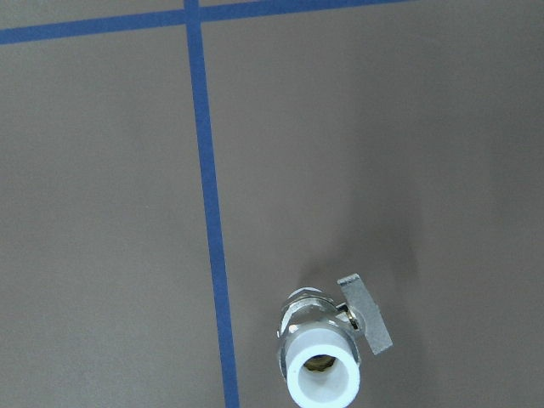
[request] Depth reading at the spot at pixel (212, 194)? Use a full sentence.
[reply] The spot at pixel (212, 194) appears at a camera distance of 10.8 inches.
[request] Estimate depth: the spot at pixel (347, 336). Use a full sentence.
[reply] The spot at pixel (347, 336) lies at roughly 7.7 inches from the camera.
[request] Estimate the true distance between the spot at pixel (261, 137) and the spot at pixel (347, 336). Use a full sentence.
[reply] The real-world distance between the spot at pixel (261, 137) and the spot at pixel (347, 336) is approximately 5.5 inches.
[request] How far back from the lens is the spot at pixel (114, 229)? Use a full sentence.
[reply] From the viewpoint of this photo, the spot at pixel (114, 229) is 10.9 inches away.
[request] What depth would a depth sensor at the camera report for the spot at pixel (38, 301)? Use a full sentence.
[reply] From where the picture was taken, the spot at pixel (38, 301) is about 11.1 inches away.
